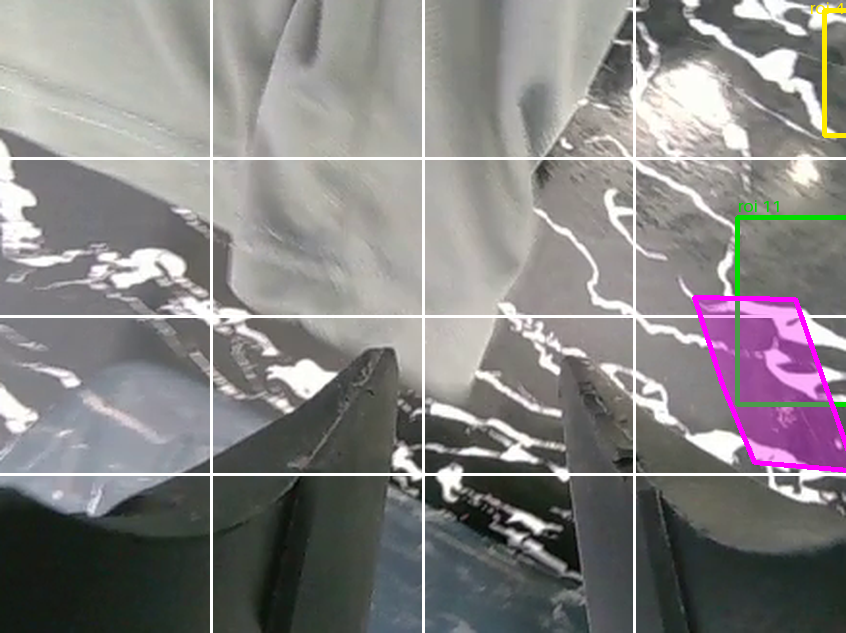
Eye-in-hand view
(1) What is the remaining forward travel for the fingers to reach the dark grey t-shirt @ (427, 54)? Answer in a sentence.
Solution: Measured along the approach axis, the fingertips are short of the dark grey t-shirt @ (427, 54) by 0.090 m.
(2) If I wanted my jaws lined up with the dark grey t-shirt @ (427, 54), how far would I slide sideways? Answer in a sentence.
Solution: The left-right offset of the dark grey t-shirt @ (427, 54) with respect to the end effector is 0.014 m to the left.
